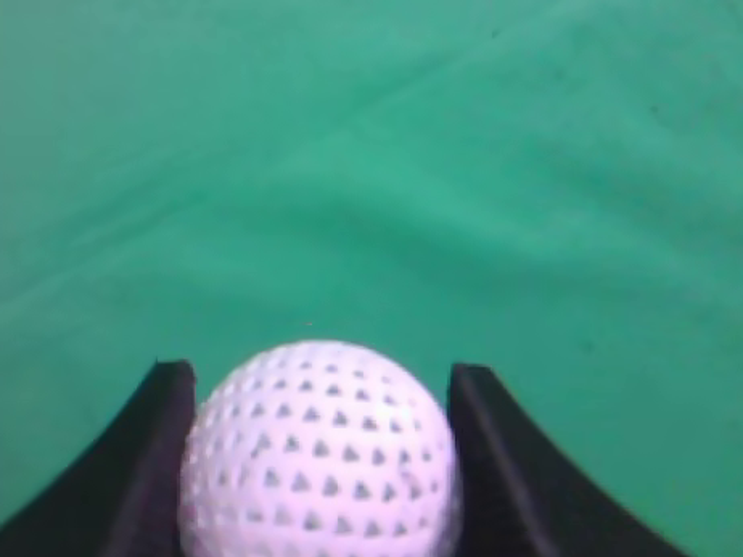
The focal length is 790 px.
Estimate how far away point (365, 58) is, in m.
0.20
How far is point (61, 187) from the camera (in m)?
0.20
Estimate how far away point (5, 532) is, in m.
0.07
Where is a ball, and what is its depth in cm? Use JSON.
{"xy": [320, 480], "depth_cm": 9.0}
